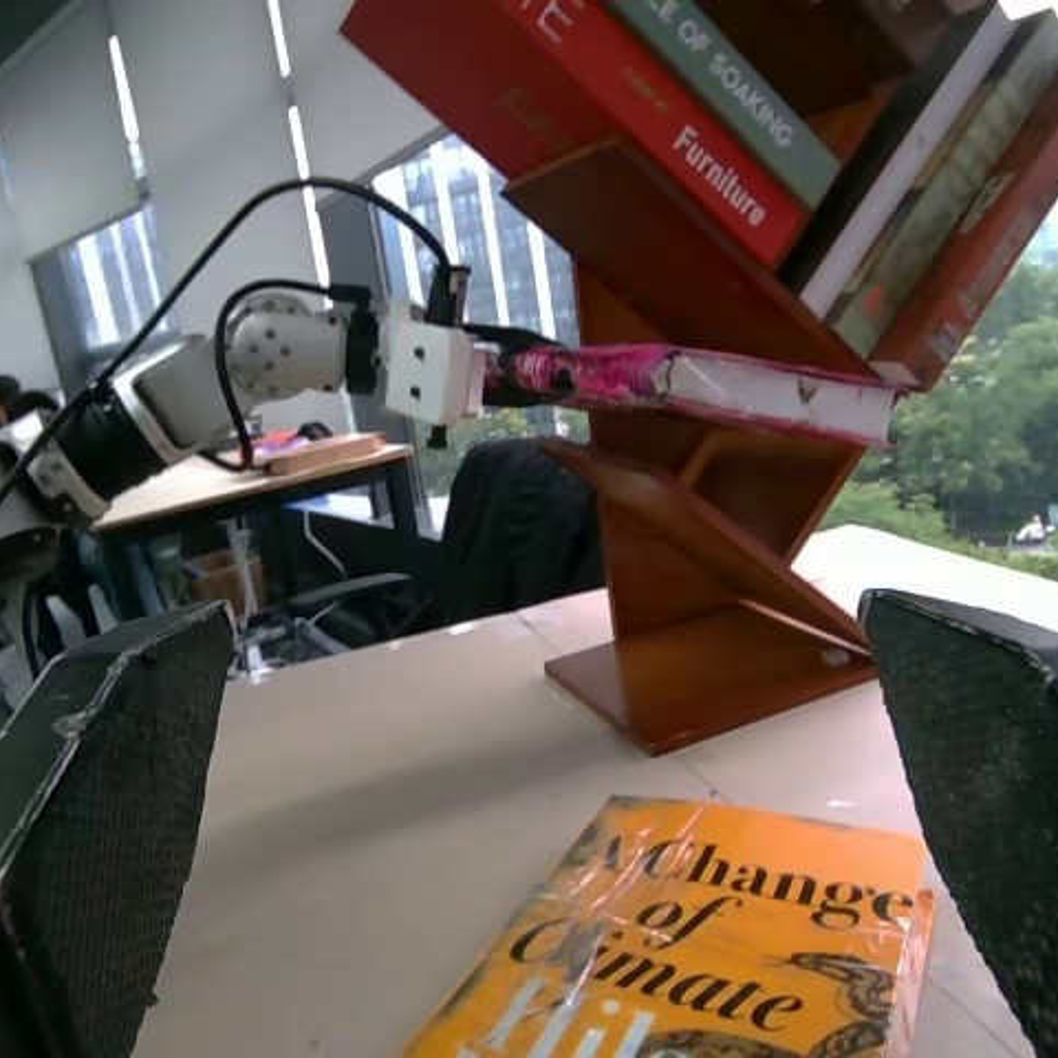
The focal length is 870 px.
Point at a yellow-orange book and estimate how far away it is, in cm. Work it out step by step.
Position in the image: (697, 931)
Opposite edges: (508, 927), (929, 927)
Apparent size = 929 - 508 = 421 px
True size ≈ 14.6 cm
Depth = focal length · true size / apparent size = 870 · 14.6 / 421 = 30.2 cm
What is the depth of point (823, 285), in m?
0.453
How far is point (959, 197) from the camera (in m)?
0.440
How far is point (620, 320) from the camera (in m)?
0.578
